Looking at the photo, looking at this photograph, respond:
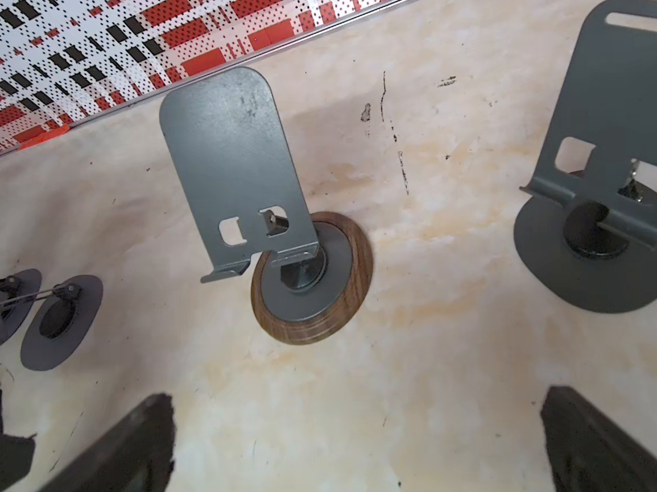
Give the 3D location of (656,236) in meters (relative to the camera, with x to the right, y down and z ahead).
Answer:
(0.135, -0.004, 0.147)

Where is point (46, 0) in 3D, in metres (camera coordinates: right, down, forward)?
(-0.361, -0.298, 0.493)

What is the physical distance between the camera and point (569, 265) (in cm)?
20.6

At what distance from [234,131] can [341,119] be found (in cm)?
16.7

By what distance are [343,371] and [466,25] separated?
30.9 centimetres

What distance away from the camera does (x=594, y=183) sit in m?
0.161

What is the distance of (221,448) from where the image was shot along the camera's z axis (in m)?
0.252

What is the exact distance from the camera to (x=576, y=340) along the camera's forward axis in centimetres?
19.2

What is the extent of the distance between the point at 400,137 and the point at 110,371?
28.7cm

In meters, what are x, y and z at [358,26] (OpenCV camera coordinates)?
(0.034, -0.234, 0.410)

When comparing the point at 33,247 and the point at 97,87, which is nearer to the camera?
the point at 33,247

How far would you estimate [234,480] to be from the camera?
0.239m

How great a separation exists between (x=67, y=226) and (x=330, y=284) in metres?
0.359

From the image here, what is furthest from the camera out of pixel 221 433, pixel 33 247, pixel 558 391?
pixel 33 247

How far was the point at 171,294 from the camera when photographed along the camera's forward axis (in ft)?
1.094

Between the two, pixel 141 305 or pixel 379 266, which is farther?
pixel 141 305

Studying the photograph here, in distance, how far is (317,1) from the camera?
47.3cm

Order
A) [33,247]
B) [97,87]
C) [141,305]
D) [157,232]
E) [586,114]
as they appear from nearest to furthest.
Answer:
[586,114] → [141,305] → [157,232] → [33,247] → [97,87]

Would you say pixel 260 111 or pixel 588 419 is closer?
pixel 588 419

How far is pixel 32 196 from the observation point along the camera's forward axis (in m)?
0.534

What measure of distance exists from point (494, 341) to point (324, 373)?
0.102 meters

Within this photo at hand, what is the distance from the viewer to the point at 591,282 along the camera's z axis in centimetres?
19.8

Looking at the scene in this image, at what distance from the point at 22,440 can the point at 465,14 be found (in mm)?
430
